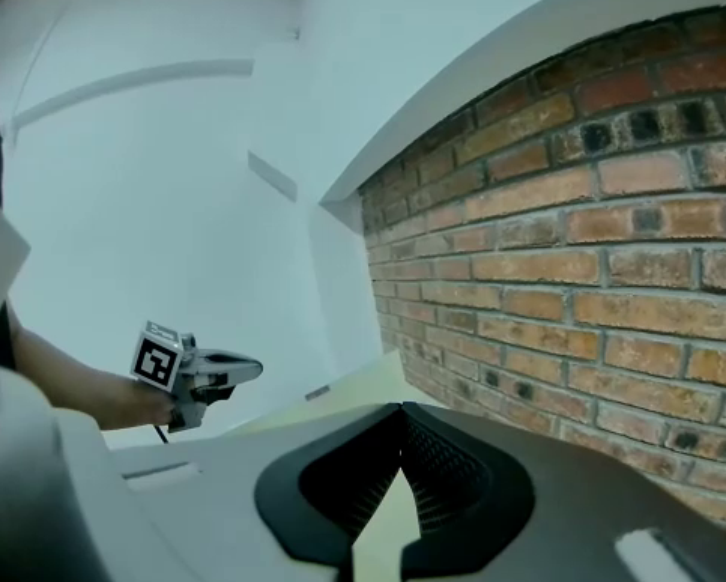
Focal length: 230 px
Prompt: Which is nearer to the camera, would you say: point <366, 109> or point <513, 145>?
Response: point <513, 145>

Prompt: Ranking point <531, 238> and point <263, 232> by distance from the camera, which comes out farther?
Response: point <263, 232>

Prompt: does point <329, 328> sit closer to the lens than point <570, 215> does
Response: No.

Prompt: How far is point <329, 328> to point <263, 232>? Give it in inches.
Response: 17

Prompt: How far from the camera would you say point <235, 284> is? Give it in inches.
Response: 32

